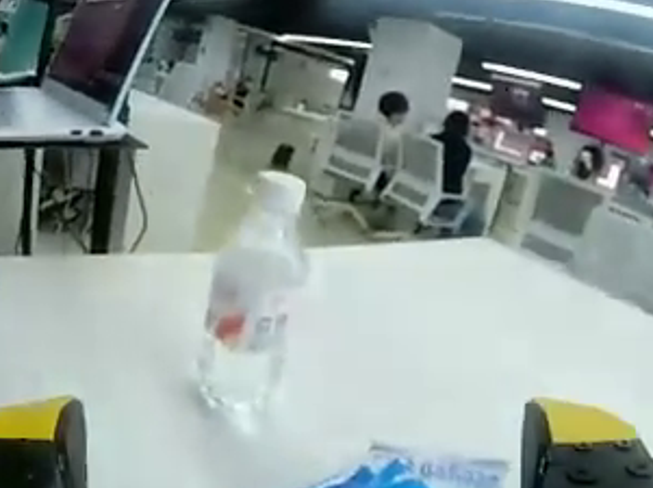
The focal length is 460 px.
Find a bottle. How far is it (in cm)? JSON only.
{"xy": [261, 270], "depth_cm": 28.1}
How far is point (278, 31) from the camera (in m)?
5.283
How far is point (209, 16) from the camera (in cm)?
530.4
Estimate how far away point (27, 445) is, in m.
0.074
